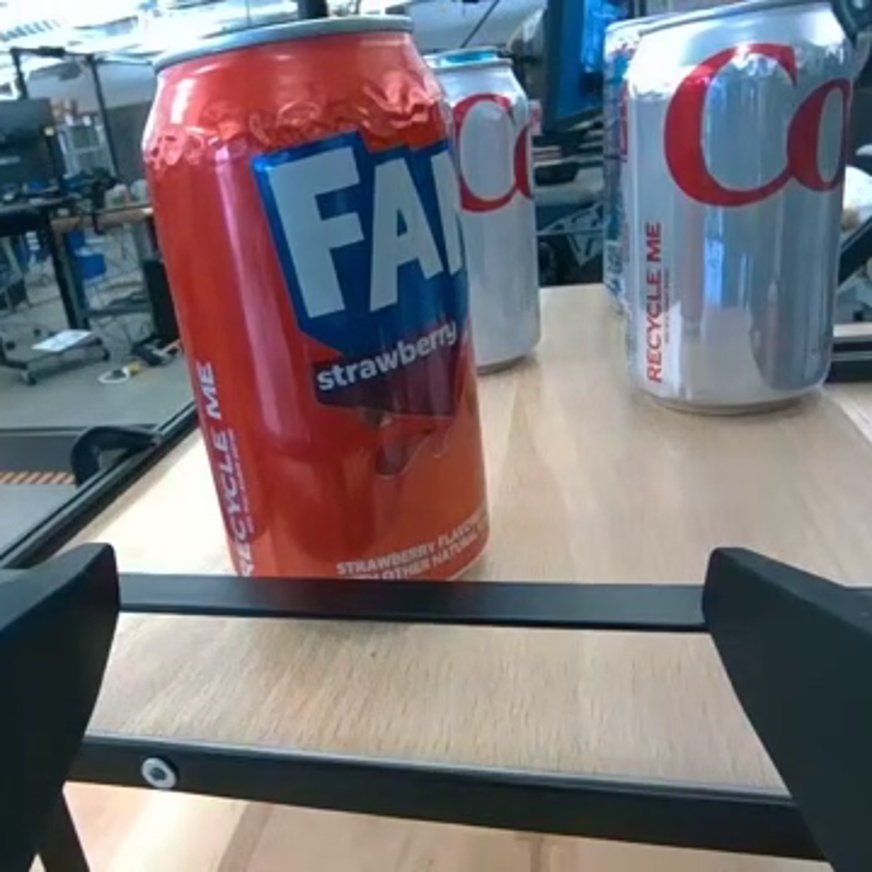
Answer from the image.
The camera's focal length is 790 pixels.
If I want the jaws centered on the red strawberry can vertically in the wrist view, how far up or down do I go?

Up by 60 millimetres

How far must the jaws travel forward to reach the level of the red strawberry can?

81 millimetres

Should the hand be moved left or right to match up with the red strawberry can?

Left

